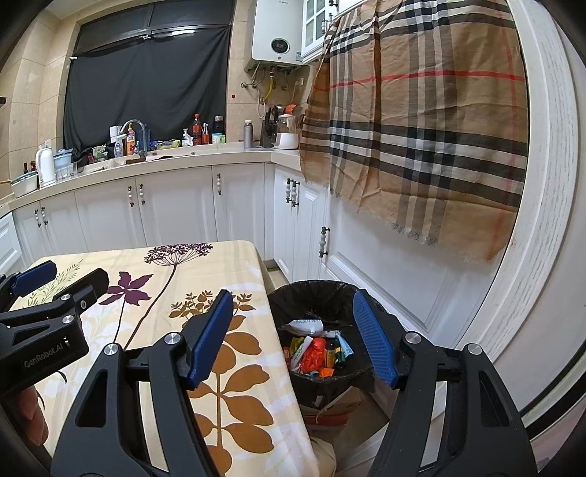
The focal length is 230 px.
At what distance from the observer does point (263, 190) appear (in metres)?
1.277

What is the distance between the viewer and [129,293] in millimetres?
326

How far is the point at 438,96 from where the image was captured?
26.4cm

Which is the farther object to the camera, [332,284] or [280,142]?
[280,142]

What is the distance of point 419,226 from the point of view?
0.379 metres

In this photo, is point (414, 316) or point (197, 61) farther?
point (197, 61)

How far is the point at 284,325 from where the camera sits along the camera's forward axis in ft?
1.492

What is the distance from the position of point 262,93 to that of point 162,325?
173.4 cm

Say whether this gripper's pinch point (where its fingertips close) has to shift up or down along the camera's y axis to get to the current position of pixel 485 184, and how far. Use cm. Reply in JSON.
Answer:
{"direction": "up", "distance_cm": 11.4}

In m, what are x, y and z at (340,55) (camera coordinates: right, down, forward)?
(0.126, -0.496, 0.467)

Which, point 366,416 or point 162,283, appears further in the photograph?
point 366,416

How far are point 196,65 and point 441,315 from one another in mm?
2041

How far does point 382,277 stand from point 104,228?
138.4cm

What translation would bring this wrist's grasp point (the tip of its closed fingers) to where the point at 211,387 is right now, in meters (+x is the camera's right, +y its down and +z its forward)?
(-0.095, 0.135, 0.072)

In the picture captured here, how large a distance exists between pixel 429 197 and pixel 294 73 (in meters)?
1.665

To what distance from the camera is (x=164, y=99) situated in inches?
50.77

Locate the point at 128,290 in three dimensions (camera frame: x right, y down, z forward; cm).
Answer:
(-31.2, 10.2, 33.3)

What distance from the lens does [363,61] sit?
39.3 cm

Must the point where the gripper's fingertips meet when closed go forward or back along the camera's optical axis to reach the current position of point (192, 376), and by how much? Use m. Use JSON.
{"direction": "back", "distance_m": 0.069}

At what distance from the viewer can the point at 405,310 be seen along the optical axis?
49.1 cm

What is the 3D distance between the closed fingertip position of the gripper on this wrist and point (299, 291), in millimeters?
402

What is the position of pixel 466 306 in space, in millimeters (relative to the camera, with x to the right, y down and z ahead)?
(332, 136, 328)

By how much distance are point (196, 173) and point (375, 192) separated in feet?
3.157

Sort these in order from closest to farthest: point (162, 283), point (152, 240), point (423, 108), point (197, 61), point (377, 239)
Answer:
point (423, 108)
point (162, 283)
point (377, 239)
point (152, 240)
point (197, 61)

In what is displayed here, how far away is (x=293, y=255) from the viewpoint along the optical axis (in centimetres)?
115.7

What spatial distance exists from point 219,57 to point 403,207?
5.932 feet

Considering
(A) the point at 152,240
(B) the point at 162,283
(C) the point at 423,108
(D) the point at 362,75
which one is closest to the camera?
(C) the point at 423,108
